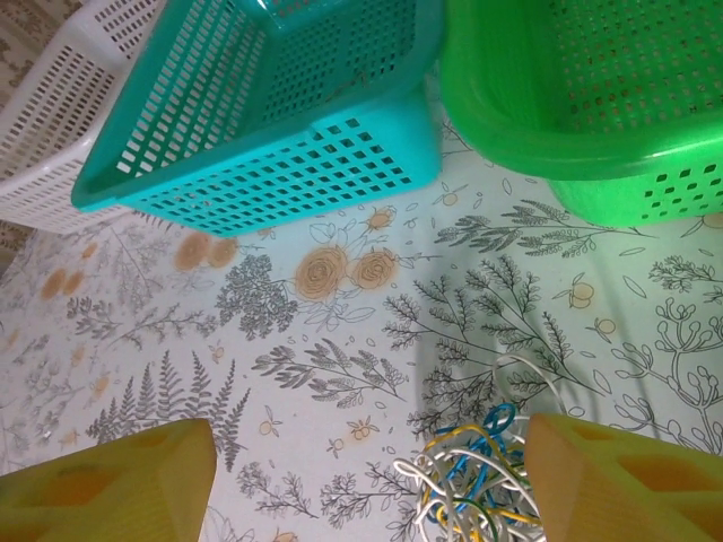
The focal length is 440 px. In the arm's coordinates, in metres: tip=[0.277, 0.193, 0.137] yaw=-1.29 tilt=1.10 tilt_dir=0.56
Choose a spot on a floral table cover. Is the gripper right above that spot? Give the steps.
Floral table cover: pixel (332, 338)
Where the gripper would land: (491, 492)
Offset right in the image: about -0.087 m
Offset up in the image: about 0.094 m
Image right, in the arm's axes = (cos(yaw), sin(yaw)) = (cos(-1.29), sin(-1.29)) = (0.277, -0.961)
Image up, in the arm's axes = (-sin(yaw), cos(yaw)) = (0.961, 0.277)
Move = offset right * image right + offset up * image up = -0.087 * (0.277, -0.961) + 0.094 * (0.961, 0.277) = (0.066, 0.110) m
Target = tip + move = (0.277, 0.193) + (0.066, 0.110) = (0.343, 0.303) m
Length of the move = sqrt(0.066^2 + 0.110^2) = 0.128 m
Lined up (within 0.02 m)? 0.128 >= 0.02, so no
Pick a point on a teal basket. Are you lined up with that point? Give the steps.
Teal basket: pixel (264, 113)
Where the gripper would land: (491, 492)
Offset right in the image: about -0.164 m
Offset up in the image: about 0.344 m
Image right, in the arm's axes = (cos(yaw), sin(yaw)) = (cos(-1.29), sin(-1.29)) = (0.277, -0.961)
Image up, in the arm's axes = (-sin(yaw), cos(yaw)) = (0.961, 0.277)
Move = offset right * image right + offset up * image up = -0.164 * (0.277, -0.961) + 0.344 * (0.961, 0.277) = (0.285, 0.253) m
Target = tip + move = (0.277, 0.193) + (0.285, 0.253) = (0.562, 0.446) m
Length of the move = sqrt(0.285^2 + 0.253^2) = 0.381 m
Lined up (within 0.02 m)? 0.381 >= 0.02, so no
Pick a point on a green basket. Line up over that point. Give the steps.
Green basket: pixel (593, 96)
Where the gripper would land: (491, 492)
Offset right in the image: about 0.092 m
Offset up in the image: about 0.204 m
Image right, in the arm's axes = (cos(yaw), sin(yaw)) = (cos(-1.29), sin(-1.29)) = (0.277, -0.961)
Image up, in the arm's axes = (-sin(yaw), cos(yaw)) = (0.961, 0.277)
Move = offset right * image right + offset up * image up = 0.092 * (0.277, -0.961) + 0.204 * (0.961, 0.277) = (0.222, -0.032) m
Target = tip + move = (0.277, 0.193) + (0.222, -0.032) = (0.499, 0.161) m
Length of the move = sqrt(0.222^2 + (-0.032)^2) = 0.224 m
Lined up already (within 0.02 m)? 0.224 >= 0.02, so no
